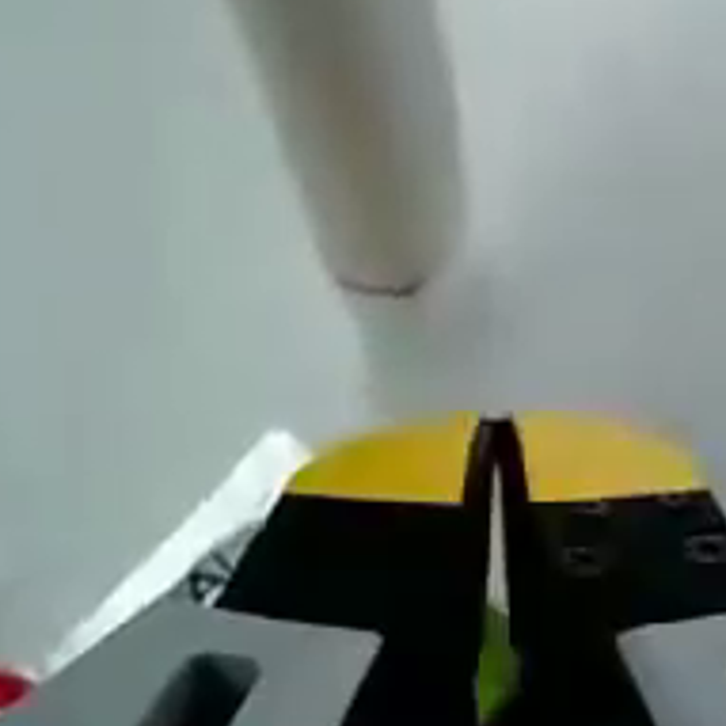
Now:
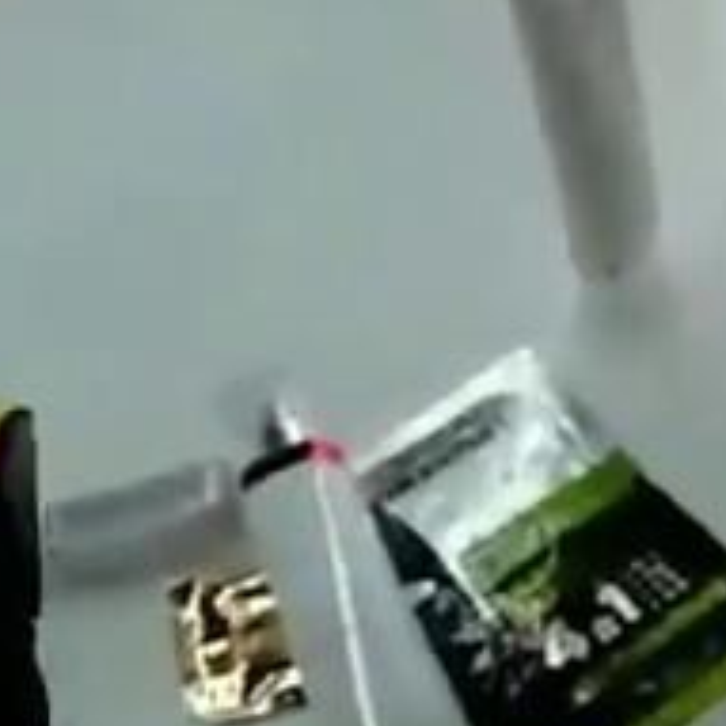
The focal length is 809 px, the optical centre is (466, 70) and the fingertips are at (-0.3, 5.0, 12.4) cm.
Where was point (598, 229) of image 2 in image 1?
[373, 226]
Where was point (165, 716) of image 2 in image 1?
out of view
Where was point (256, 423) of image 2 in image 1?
out of view
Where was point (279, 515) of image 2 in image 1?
out of view
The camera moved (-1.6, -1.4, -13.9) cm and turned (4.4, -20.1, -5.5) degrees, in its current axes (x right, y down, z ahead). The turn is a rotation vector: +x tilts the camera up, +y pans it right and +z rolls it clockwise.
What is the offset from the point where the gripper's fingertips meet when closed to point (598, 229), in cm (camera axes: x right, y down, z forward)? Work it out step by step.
Match in image 1: (373, 226)
Lens distortion: small
Without the rotation = (373, 226) rotated by (-4.4, 20.1, 5.5) degrees = (643, 300)
Shift in y = 300 - 229 = 71 px
Pixels from centre = 300 - 70 = 230 px
Depth = (focal length * move down - pixels from centre * move ahead) / shift = (809 * (-1.4) - 230 * (-13.9)) / 71 = (-1132.6 - (-3197)) / 71 = 2064.4 / 71 = 29.1 cm
Right of the camera: about 4.9 cm
Down from the camera: about 5.9 cm
From the fingertips = (right, down, depth) - fingertips = (4.9, 5.9, 29.1) - (-0.3, 5.0, 12.4) = (5.2, 0.9, 16.7) cm
Between the fingers? no
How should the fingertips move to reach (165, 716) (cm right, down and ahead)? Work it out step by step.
Match in image 1: out of view, so can't triangulate
Estimated depth: about 20.2 cm
Right of the camera: about -10.7 cm
Down from the camera: about 22.9 cm
From the fingertips = (right, down, depth) - fingertips = (-10.7, 22.9, 20.2) - (-0.3, 5.0, 12.4) = (-10.4, 17.9, 7.8) cm
Between the fingers? no
